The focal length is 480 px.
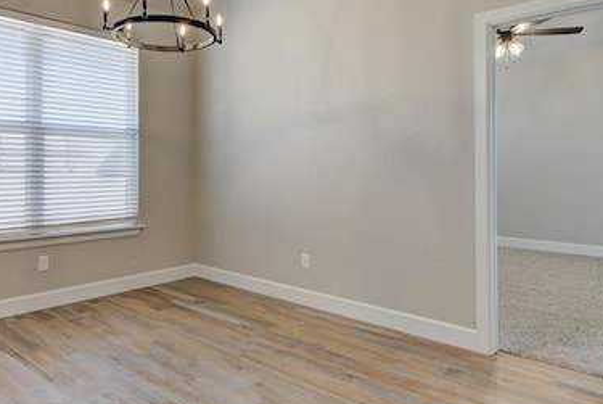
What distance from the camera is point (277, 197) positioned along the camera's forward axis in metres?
4.34

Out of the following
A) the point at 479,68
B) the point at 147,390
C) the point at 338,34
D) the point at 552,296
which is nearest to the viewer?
the point at 147,390

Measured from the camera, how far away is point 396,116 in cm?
356

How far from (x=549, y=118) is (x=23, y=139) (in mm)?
6590

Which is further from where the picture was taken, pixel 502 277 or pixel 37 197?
pixel 502 277

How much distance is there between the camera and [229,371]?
2.84 meters

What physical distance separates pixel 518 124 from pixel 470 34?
14.8 ft

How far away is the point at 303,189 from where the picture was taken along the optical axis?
4152mm

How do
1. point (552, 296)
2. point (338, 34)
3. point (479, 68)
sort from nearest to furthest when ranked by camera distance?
point (479, 68) < point (338, 34) < point (552, 296)

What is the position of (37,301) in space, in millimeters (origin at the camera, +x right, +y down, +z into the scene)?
(-2209, 829, 3821)

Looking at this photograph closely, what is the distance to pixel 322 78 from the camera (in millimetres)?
3951

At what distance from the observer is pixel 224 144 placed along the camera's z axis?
4729mm

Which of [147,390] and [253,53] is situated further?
[253,53]

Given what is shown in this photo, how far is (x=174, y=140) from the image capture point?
4.85 meters

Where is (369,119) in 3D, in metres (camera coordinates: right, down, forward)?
(0.50, -0.64, 3.70)

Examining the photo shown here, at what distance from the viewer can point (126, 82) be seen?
14.4 ft

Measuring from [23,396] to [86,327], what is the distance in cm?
107

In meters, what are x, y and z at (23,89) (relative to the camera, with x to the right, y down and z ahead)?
(-2.29, -0.92, 3.65)

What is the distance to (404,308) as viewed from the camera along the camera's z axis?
11.8 feet

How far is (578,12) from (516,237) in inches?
197

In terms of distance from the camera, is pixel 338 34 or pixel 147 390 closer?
pixel 147 390

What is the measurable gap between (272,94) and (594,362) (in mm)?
3044

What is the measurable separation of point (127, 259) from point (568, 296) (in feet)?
13.5
